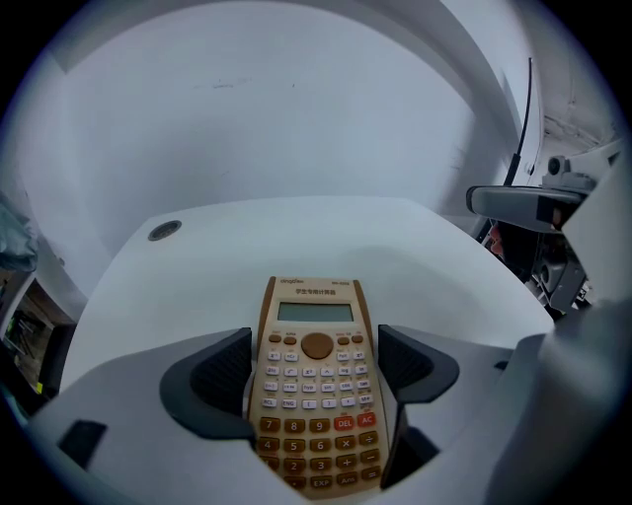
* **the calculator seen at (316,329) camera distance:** 9.6 centimetres
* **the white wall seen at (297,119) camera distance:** 32.8 centimetres
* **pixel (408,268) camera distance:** 19.4 centimetres
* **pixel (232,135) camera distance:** 30.1 centimetres
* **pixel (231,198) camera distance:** 40.4 centimetres
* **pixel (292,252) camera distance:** 20.4 centimetres
